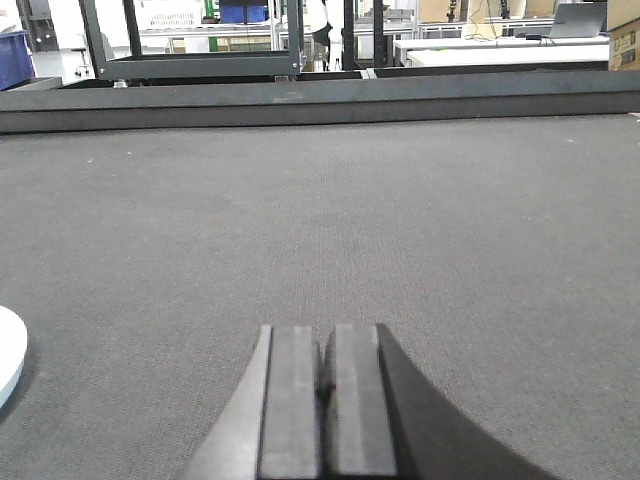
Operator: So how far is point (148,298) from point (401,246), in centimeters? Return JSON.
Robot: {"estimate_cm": 23.6}
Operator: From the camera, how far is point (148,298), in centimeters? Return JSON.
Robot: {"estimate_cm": 41.6}
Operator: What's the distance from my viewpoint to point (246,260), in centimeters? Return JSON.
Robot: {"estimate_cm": 47.1}
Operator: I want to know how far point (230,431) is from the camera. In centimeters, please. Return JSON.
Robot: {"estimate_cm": 7.9}
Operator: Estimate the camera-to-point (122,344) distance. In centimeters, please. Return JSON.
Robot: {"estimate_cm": 35.9}
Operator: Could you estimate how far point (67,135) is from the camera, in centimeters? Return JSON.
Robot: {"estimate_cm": 96.0}
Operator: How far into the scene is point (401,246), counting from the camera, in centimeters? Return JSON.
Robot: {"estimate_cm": 48.2}
